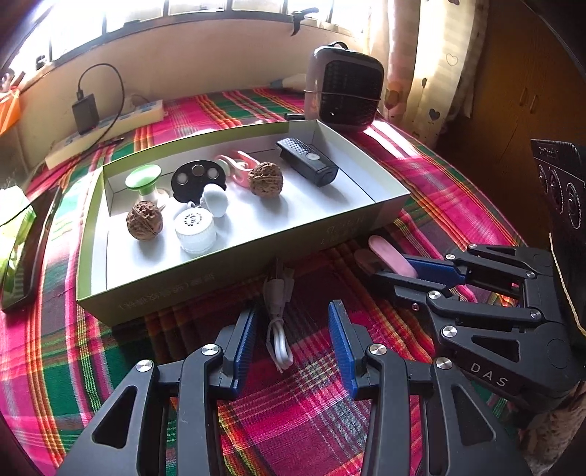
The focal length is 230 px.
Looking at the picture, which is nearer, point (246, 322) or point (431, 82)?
point (246, 322)

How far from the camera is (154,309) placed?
0.364 feet

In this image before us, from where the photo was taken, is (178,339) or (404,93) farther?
(404,93)

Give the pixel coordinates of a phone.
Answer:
(26, 256)

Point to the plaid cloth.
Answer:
[311, 421]

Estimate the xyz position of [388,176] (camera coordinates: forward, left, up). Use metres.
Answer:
(0.178, -0.084, 0.063)

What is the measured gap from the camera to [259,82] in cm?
44.1

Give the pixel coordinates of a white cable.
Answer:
(279,330)

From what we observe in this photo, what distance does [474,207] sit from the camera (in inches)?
9.83

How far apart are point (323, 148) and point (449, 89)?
79.5 centimetres

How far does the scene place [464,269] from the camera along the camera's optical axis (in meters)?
0.116

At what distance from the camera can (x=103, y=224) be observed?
0.442 feet

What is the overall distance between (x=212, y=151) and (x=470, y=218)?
322 millimetres

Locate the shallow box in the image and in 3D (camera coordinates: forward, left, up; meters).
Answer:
[234, 263], at (0.118, 0.031, -0.008)

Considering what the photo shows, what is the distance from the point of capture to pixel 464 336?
71 millimetres

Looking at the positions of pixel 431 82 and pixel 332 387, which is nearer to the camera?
pixel 332 387

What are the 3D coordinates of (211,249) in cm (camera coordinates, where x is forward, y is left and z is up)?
(14.7, 5.5, -0.1)

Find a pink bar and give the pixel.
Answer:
(392,261)

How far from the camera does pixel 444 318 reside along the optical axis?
0.090 metres

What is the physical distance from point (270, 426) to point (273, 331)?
2.07 inches

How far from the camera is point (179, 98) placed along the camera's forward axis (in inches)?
14.76

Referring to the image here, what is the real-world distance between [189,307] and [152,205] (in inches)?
3.04
